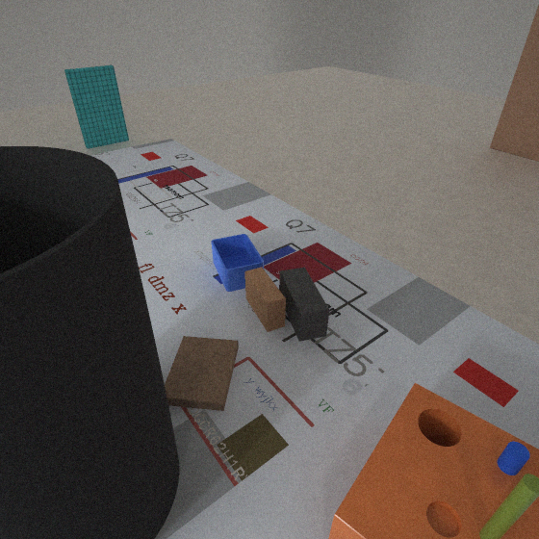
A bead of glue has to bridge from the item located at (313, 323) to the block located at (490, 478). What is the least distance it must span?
about 4 in

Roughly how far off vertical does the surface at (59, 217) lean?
about 0°

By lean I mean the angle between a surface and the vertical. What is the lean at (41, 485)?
about 1°

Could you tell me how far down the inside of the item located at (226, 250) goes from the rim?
about 1 in

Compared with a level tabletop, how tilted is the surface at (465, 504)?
about 0°

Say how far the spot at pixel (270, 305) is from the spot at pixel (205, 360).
about 3 in

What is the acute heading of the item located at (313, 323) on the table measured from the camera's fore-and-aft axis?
about 15°

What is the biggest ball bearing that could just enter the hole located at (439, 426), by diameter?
about 1 in

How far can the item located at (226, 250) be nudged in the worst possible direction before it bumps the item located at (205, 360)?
about 3 in

